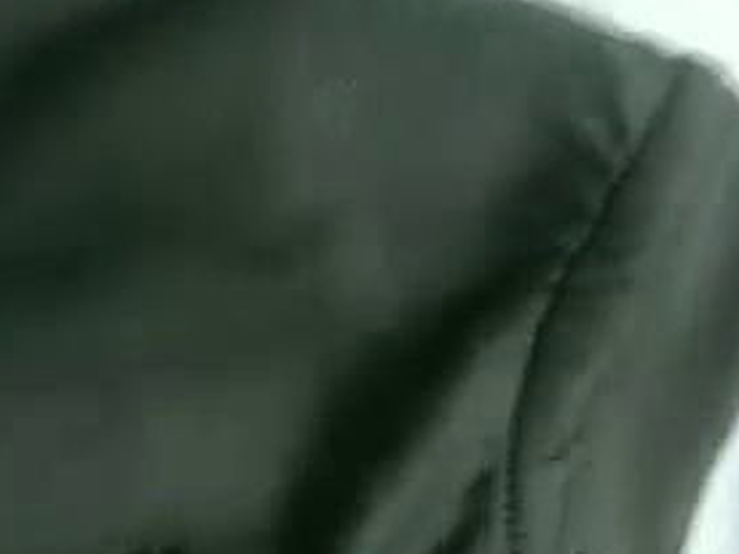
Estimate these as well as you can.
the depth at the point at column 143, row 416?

From where the picture was taken, the point at column 143, row 416 is about 0.166 m away.

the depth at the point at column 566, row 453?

From where the picture was taken, the point at column 566, row 453 is about 0.177 m away.

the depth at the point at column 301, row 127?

From where the picture was taken, the point at column 301, row 127 is about 0.173 m away.

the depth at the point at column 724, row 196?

From where the picture was taken, the point at column 724, row 196 is about 0.184 m away.

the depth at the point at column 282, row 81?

From where the picture was taken, the point at column 282, row 81 is about 0.172 m away.

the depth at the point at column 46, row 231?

From where the picture was taken, the point at column 46, row 231 is about 0.167 m away.

